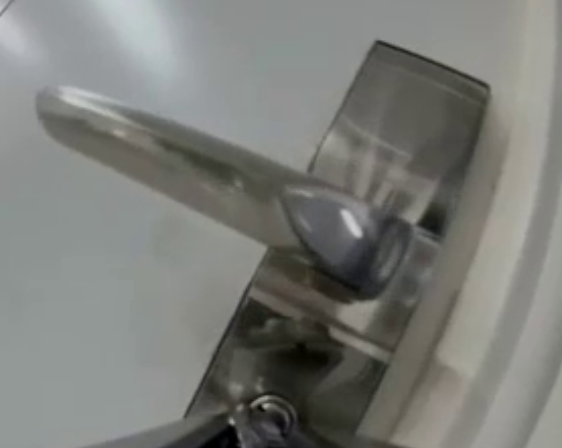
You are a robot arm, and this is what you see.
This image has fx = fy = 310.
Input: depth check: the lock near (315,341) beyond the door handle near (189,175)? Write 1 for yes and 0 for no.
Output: 1
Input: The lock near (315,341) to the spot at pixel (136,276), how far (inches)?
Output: About 3.7 inches.
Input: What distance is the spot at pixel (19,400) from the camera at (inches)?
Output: About 5.1 inches.
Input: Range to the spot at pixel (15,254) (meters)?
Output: 0.155 meters, roughly.
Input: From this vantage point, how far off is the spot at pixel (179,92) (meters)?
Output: 0.170 meters from the camera.
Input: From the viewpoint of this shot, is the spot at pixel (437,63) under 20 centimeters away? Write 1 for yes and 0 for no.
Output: 1
